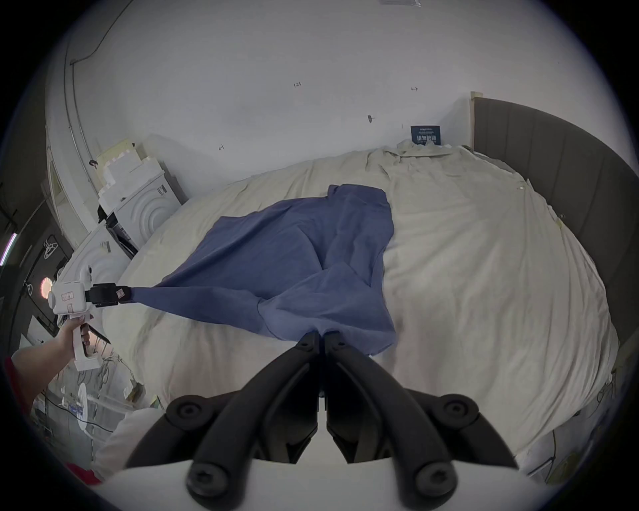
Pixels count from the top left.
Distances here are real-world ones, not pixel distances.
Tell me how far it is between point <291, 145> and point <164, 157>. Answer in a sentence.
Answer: As the crow flies, point <291, 145> to point <164, 157> is 119.4 cm.
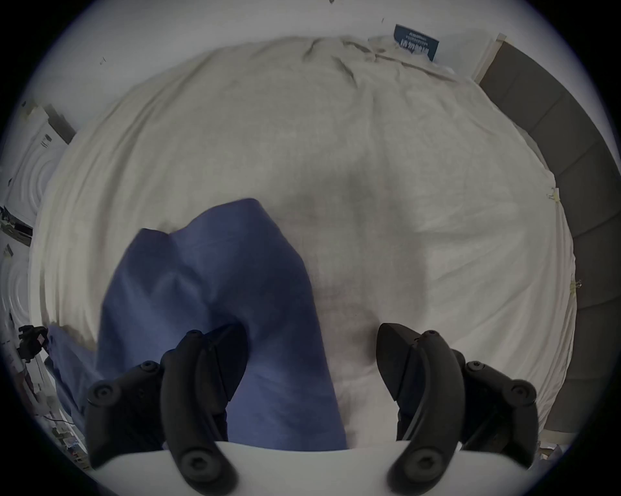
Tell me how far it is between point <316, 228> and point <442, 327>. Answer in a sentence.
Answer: As the crow flies, point <316, 228> to point <442, 327> is 11.6 cm.
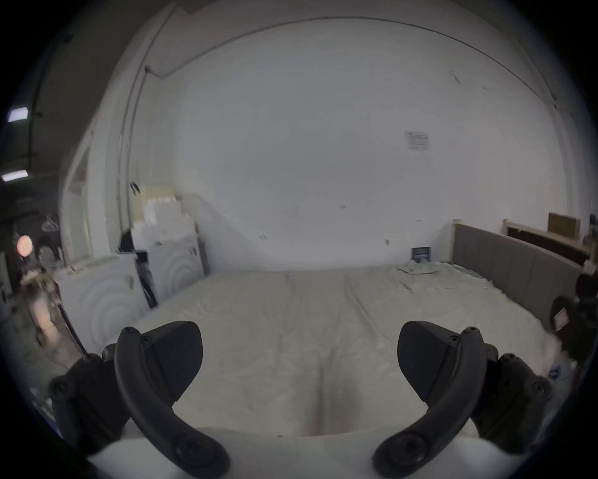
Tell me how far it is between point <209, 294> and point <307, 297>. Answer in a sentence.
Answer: As the crow flies, point <209, 294> to point <307, 297> is 60.8 cm.
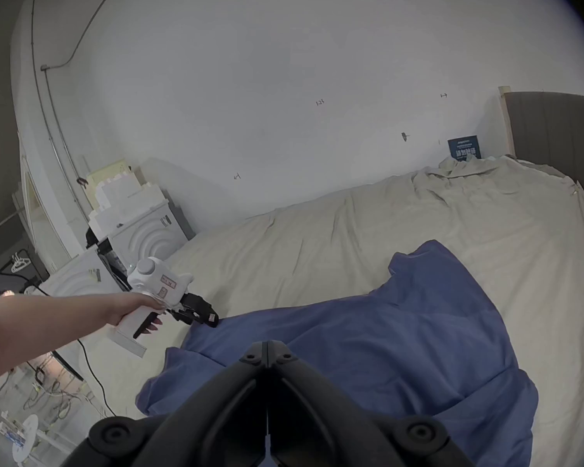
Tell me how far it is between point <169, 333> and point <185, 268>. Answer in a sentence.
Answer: As the crow flies, point <169, 333> to point <185, 268> is 45.5 cm.
